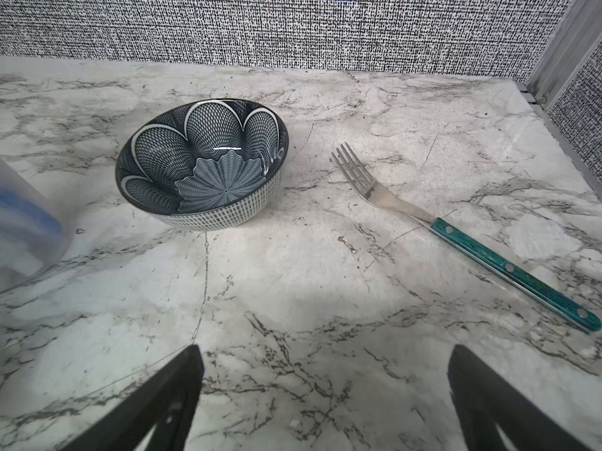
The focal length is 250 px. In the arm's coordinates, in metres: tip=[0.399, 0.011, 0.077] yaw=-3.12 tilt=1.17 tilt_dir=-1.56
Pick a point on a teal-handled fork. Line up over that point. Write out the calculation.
Teal-handled fork: pixel (463, 238)
Where the gripper would land: (326, 391)
Error right in the picture ≈ 0.106 m
Error up in the picture ≈ 0.094 m
Picture right, in the arm's axes = (cos(yaw), sin(yaw)) = (cos(-3.12), sin(-3.12)) = (-1.000, -0.022)
Picture up, in the arm's axes = (-sin(yaw), cos(yaw)) = (0.022, -1.000)
Move = error right × picture right + error up × picture up = 0.106 × (-1.000, -0.022) + 0.094 × (0.022, -1.000) = (-0.104, -0.096) m
Target = tip + move = (0.399, 0.011) + (-0.104, -0.096) = (0.295, -0.085) m
Length of the move = √((-0.104)² + (-0.096)²) = 0.142 m
Lined up before the move (within 0.02 m)? 0.142 ≥ 0.02, so no
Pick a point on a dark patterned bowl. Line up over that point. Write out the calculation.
Dark patterned bowl: pixel (202, 163)
Where the gripper would land: (326, 391)
Error right in the picture ≈ -0.110 m
Error up in the picture ≈ 0.152 m
Picture right, in the arm's axes = (cos(yaw), sin(yaw)) = (cos(-3.12), sin(-3.12)) = (-1.000, -0.022)
Picture up, in the arm's axes = (-sin(yaw), cos(yaw)) = (0.022, -1.000)
Move = error right × picture right + error up × picture up = -0.110 × (-1.000, -0.022) + 0.152 × (0.022, -1.000) = (0.113, -0.150) m
Target = tip + move = (0.399, 0.011) + (0.113, -0.150) = (0.512, -0.139) m
Length of the move = √(0.113² + (-0.150)²) = 0.188 m
Lined up before the move (within 0.02 m)? 0.188 ≥ 0.02, so no
